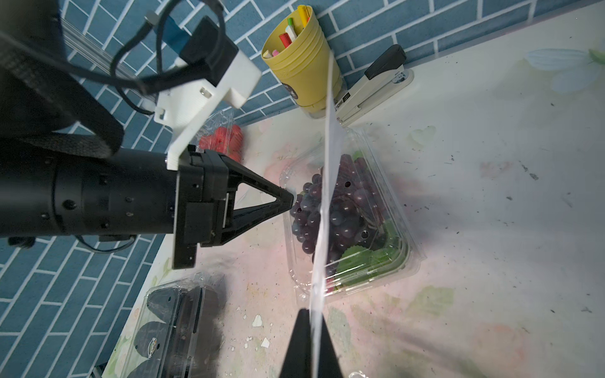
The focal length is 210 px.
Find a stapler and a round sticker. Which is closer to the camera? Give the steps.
Stapler: at (385, 77), depth ≈ 37.7 cm
Round sticker: at (288, 88), depth ≈ 42.8 cm
Comparison: 37.7 < 42.8
Answer: stapler
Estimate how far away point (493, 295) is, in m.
0.215
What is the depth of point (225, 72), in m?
0.135
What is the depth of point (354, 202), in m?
0.250
